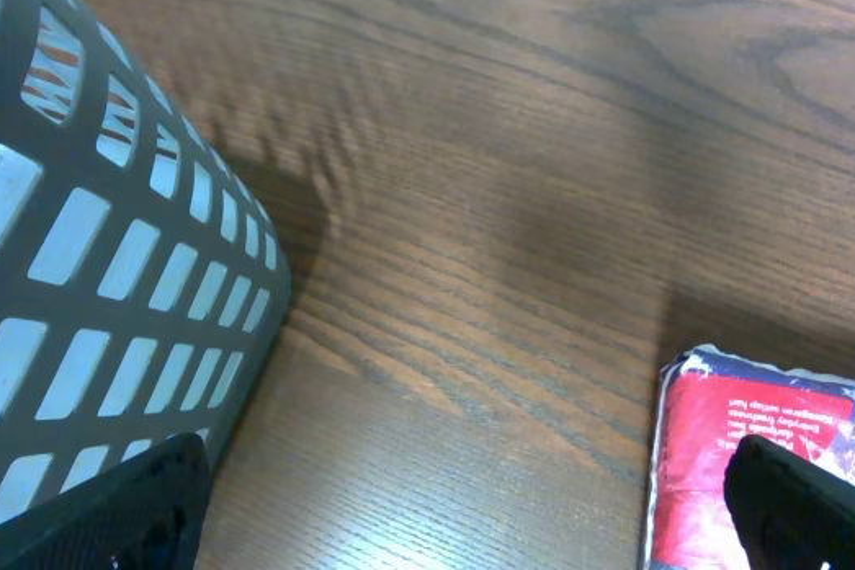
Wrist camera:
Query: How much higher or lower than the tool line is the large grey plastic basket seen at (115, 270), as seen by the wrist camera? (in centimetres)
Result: Up: 0.8 cm
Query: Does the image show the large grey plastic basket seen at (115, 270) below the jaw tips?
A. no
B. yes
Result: A
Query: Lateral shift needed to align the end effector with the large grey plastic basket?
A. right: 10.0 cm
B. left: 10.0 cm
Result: B
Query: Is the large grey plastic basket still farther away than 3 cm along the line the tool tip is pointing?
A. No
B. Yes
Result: B
